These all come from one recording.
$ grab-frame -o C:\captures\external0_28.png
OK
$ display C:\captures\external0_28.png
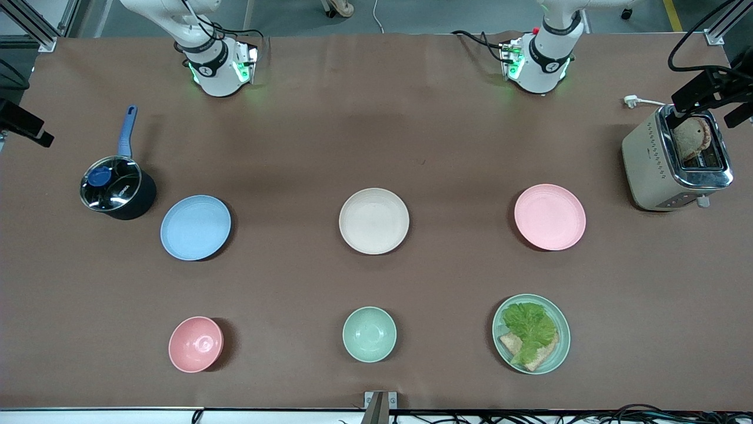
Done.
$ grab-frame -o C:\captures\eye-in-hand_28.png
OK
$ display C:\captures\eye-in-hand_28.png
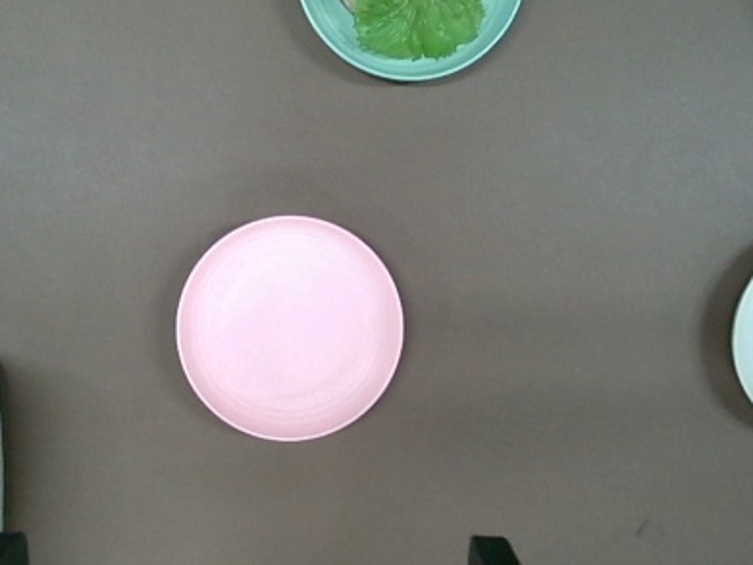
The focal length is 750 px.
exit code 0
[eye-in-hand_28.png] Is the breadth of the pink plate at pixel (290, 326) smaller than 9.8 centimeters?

No.

